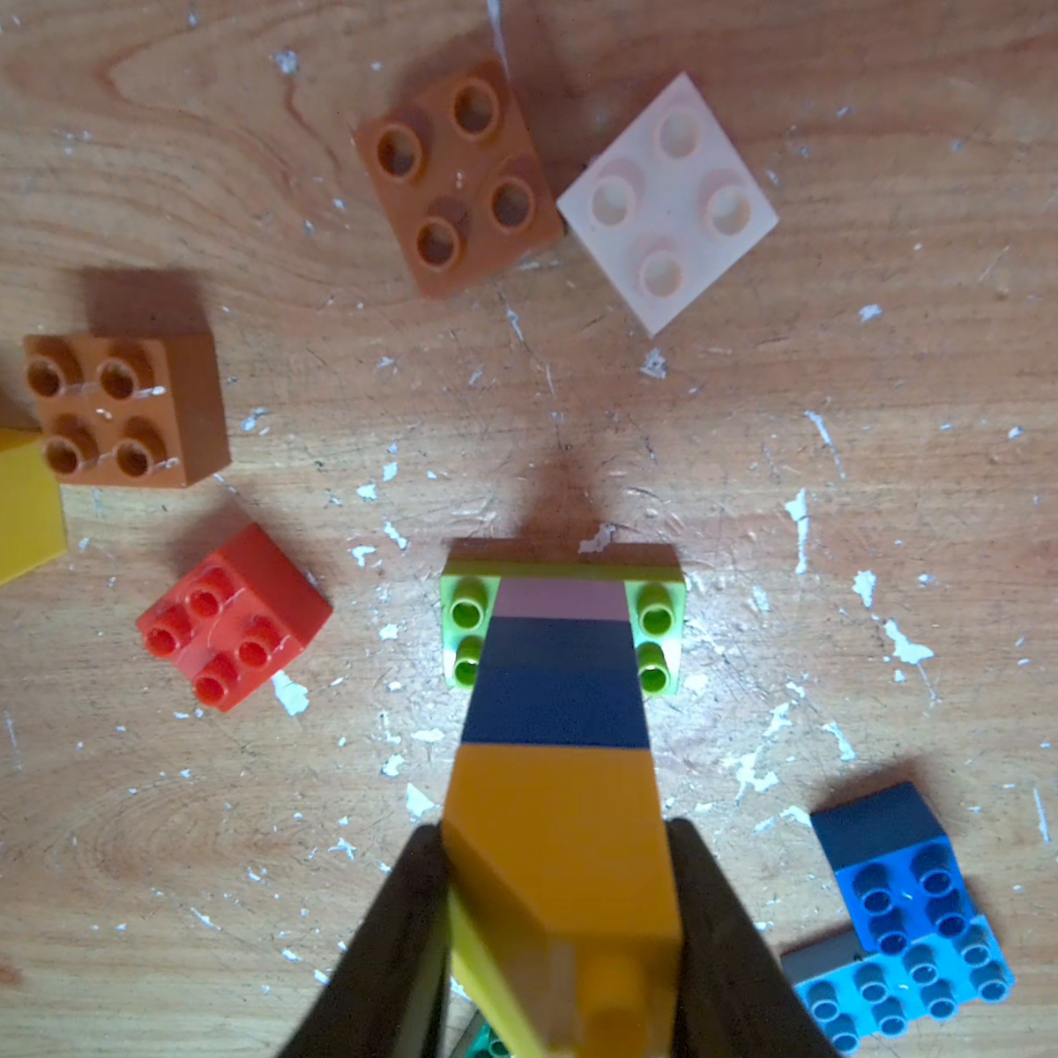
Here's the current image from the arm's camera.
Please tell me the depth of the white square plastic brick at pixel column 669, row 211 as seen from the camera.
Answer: 11.6 cm.
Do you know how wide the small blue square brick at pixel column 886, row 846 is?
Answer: 3.1 cm.
